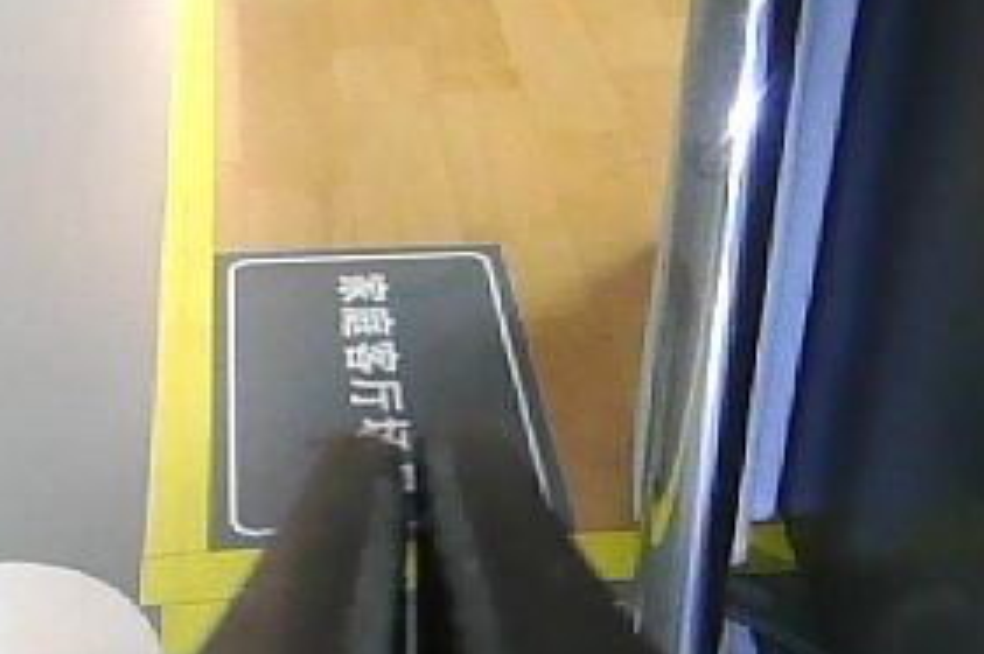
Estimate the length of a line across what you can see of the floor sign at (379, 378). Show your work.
Physical size: about 30.1 cm
Edges: (220, 405), (531, 353)
Size in pixels = sqrt((531 - 220)^2 + (405 - 353)^2) = 315 px
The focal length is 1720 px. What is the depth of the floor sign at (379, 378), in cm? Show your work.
Depth = focal length * physical size / size in pixels = 1720 * 30.1 / 315 = 164.4 cm
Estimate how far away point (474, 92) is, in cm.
213.7
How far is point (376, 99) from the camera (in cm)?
212.8
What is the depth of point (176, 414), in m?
1.565
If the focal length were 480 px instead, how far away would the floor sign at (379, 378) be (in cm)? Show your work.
Depth = focal length * physical size / size in pixels = 480 * 30.1 / 315 = 45.9 cm
